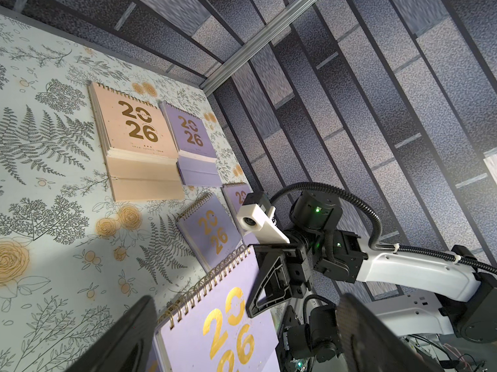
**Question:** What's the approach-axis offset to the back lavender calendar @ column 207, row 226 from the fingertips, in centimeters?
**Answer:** 32.3

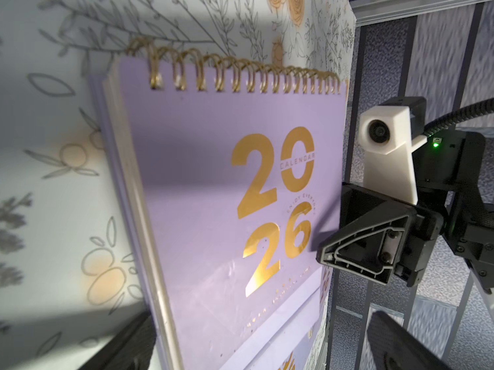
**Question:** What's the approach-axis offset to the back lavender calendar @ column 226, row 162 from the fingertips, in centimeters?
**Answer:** 3.5

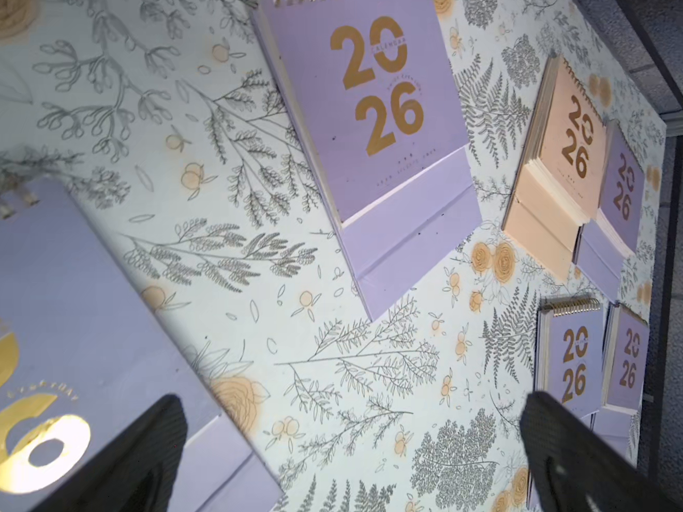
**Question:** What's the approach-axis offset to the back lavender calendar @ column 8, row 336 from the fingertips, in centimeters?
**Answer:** 4.7

